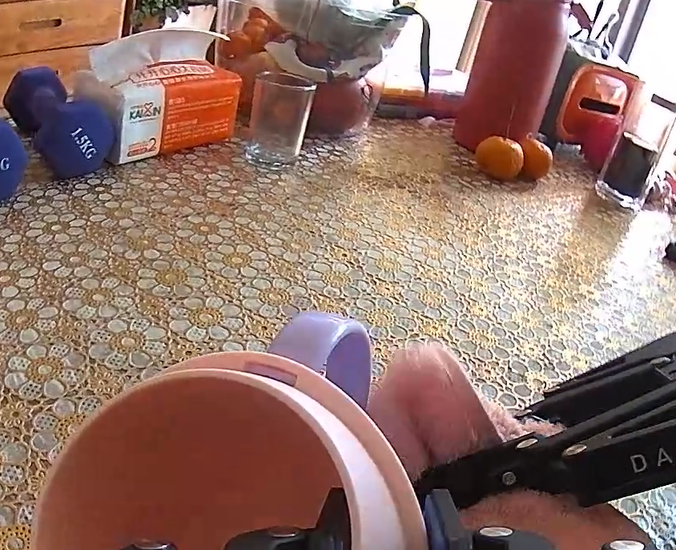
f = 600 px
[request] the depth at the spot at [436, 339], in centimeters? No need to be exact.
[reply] 37 centimeters
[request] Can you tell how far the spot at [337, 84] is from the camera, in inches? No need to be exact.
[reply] 24 inches
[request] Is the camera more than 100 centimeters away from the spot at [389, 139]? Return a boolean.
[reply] false
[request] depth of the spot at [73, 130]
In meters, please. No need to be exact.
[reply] 0.44 meters
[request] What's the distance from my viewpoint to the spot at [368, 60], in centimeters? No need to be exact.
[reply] 63 centimeters
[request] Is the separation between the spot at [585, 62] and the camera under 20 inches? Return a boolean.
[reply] false
